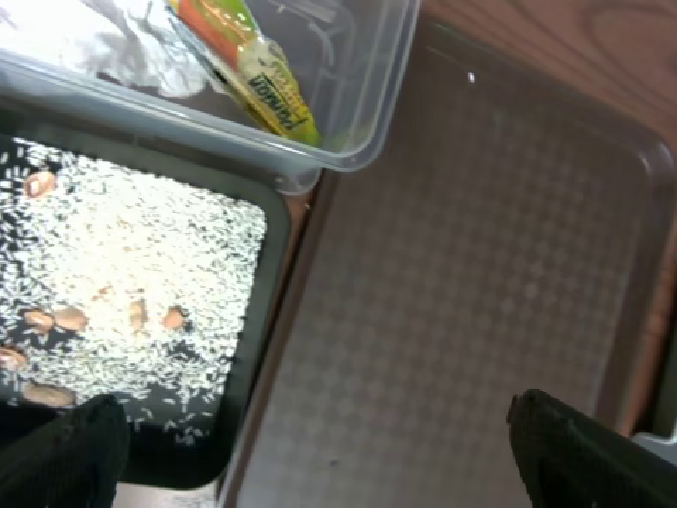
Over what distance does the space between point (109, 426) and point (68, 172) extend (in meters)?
0.23

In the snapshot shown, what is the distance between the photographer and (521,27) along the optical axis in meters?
0.38

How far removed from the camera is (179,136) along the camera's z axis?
0.26 meters

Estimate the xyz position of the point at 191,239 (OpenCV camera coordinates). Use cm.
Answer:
(-9.7, -1.0, 29.6)

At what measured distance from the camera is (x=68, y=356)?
274 mm

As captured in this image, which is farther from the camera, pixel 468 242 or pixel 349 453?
pixel 468 242

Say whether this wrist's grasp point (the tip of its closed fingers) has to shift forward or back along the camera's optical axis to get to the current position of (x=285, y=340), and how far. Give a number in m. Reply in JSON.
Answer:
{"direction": "forward", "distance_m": 0.220}

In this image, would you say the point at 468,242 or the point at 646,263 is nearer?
the point at 468,242

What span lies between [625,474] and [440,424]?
309 millimetres

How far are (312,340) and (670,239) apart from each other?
0.34 metres

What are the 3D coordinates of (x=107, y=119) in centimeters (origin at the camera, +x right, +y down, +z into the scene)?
(-13.6, -7.9, 26.2)

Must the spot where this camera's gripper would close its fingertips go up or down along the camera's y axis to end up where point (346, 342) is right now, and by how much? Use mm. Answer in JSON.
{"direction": "down", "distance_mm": 29}

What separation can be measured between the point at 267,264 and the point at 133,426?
135 millimetres

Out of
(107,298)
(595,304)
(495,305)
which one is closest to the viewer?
(107,298)

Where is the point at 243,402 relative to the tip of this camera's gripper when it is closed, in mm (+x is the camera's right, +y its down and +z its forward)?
(-57, 64, 202)

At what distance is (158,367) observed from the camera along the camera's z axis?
0.29 meters

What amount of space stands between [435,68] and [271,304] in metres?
0.21

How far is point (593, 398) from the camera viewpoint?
39.5 centimetres

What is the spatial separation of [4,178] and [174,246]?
10.6 cm

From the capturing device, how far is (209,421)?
30.0cm

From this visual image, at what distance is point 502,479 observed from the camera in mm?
369

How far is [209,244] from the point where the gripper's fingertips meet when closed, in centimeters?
22.3

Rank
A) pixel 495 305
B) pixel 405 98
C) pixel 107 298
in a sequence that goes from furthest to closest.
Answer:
pixel 495 305
pixel 405 98
pixel 107 298

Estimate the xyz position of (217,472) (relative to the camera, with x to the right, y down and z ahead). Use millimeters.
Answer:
(-73, 132, 273)

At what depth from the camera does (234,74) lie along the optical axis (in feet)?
0.92

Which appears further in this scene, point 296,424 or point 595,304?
point 595,304

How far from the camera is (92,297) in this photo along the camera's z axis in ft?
0.91
